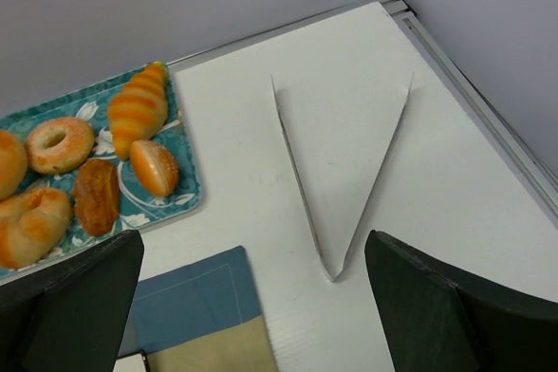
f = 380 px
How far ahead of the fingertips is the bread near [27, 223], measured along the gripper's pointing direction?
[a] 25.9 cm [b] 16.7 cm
[b] 16.7 cm
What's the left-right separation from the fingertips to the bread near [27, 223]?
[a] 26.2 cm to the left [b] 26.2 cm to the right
[a] 26.2 cm to the left
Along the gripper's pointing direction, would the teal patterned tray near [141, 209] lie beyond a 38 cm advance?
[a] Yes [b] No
[b] No
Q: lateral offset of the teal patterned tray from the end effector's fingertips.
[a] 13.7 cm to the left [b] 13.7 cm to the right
[a] 13.7 cm to the left
